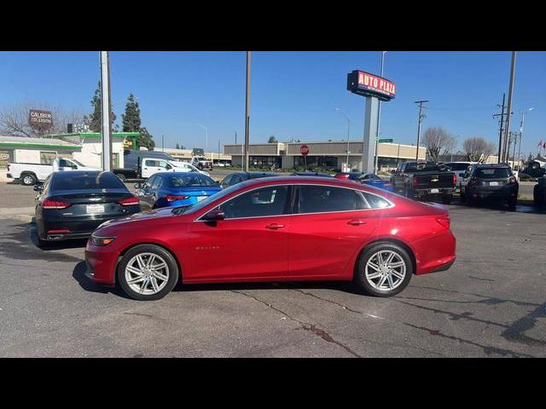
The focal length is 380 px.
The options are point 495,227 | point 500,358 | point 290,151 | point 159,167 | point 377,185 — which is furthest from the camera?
point 290,151

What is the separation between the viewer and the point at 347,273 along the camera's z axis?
4.80 metres

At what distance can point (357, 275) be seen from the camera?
4.83 m

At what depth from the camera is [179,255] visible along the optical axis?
182 inches

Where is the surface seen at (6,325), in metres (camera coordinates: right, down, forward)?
(-2.75, 1.26, 3.92)

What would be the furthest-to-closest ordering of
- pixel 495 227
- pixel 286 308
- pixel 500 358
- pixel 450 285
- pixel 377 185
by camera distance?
1. pixel 377 185
2. pixel 495 227
3. pixel 450 285
4. pixel 286 308
5. pixel 500 358

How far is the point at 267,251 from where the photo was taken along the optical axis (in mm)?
4645

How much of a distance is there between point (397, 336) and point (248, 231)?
6.59ft

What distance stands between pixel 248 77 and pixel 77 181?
510 inches

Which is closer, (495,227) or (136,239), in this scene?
(136,239)

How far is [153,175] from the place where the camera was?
10.6 meters

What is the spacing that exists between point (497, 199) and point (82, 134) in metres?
38.4

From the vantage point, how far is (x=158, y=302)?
4594mm

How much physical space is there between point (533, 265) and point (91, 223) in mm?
7783

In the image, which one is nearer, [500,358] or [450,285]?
[500,358]

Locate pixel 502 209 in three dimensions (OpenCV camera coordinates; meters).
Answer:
(8.80, 0.18, 14.58)

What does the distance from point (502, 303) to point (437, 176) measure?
11.8 meters

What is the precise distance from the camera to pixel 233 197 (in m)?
4.80

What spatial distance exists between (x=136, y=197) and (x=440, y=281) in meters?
5.82

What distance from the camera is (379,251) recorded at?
4789 millimetres

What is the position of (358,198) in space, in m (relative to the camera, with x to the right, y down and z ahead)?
(1.11, -0.07, 4.92)

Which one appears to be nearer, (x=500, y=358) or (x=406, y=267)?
(x=500, y=358)

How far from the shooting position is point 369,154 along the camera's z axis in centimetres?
2758
